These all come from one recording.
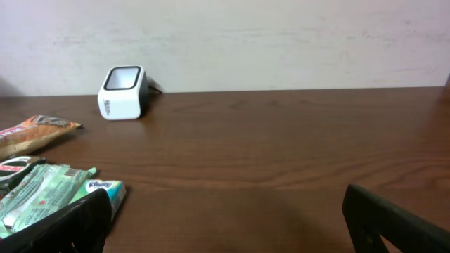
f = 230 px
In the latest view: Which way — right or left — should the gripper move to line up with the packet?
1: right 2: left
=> 2
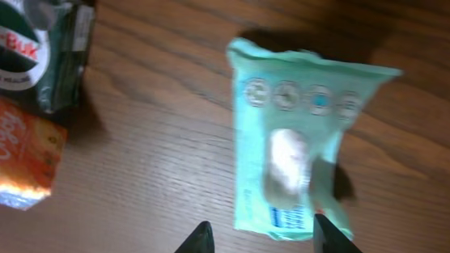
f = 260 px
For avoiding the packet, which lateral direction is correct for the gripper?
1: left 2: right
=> 1
